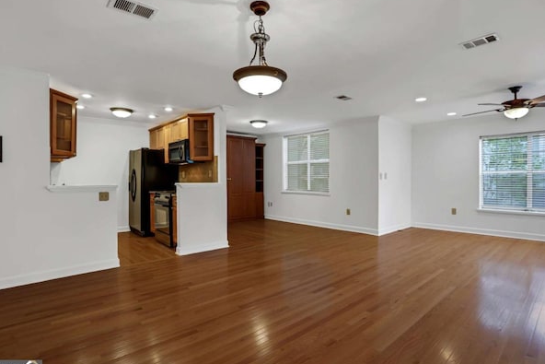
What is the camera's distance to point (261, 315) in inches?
101

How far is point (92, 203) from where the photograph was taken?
384 centimetres

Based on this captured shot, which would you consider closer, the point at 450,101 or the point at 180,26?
the point at 180,26

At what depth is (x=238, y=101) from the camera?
4.82 m

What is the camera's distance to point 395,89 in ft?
13.6

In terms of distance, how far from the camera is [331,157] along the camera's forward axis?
275 inches

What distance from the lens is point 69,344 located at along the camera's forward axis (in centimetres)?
215

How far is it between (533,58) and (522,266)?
260 centimetres

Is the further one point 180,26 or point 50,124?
point 50,124

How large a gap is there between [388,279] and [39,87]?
4.57m

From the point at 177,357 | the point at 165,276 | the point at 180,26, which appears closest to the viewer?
the point at 177,357

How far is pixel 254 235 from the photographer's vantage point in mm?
6212

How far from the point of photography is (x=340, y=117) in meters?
6.10

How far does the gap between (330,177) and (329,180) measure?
0.29 feet

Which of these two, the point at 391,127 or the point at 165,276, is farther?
the point at 391,127

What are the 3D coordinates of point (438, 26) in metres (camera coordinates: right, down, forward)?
(1.33, -1.24, 2.38)

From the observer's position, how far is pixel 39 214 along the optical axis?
3.48 metres

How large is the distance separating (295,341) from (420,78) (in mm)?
3312

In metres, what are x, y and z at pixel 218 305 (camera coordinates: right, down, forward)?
(-0.50, 1.14, 2.78)

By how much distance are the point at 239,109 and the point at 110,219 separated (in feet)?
8.99

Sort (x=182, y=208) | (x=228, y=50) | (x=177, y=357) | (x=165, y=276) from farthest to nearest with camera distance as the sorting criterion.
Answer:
1. (x=182, y=208)
2. (x=165, y=276)
3. (x=228, y=50)
4. (x=177, y=357)

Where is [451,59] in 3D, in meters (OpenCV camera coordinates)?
(1.84, -1.26, 3.06)

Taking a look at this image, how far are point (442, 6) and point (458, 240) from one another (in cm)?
462
